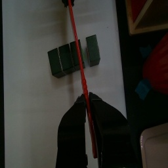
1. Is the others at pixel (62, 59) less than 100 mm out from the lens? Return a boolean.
false
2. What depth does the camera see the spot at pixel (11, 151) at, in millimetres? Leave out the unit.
224
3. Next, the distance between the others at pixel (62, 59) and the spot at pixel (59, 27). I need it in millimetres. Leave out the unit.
80
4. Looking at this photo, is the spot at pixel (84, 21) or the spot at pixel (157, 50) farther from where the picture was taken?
spot at pixel (84, 21)
